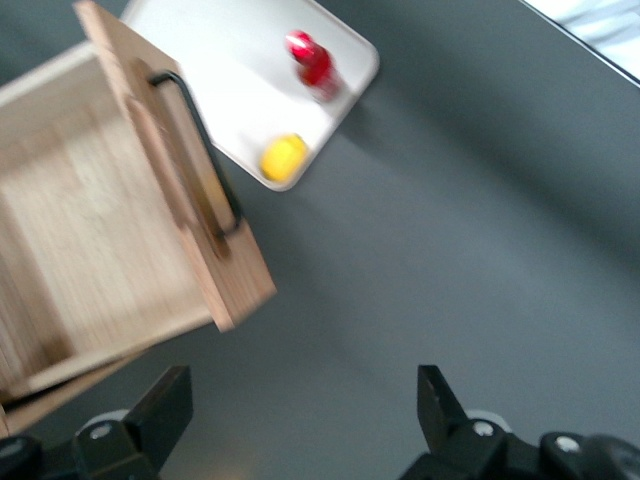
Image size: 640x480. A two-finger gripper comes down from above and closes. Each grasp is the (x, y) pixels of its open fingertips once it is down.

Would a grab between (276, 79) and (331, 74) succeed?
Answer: No

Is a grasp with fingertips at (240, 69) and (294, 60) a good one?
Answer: No

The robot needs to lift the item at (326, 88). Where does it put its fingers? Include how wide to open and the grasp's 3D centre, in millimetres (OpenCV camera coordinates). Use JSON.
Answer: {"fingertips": [[291, 85], [331, 32]], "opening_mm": 76, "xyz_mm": [-16, -217, 458]}

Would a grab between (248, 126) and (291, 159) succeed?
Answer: No

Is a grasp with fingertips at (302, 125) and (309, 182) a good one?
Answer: No

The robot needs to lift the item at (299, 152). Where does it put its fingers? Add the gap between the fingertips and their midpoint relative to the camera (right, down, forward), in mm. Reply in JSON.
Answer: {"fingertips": [[267, 145], [302, 175]], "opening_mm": 74, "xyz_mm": [-62, -127, 609]}

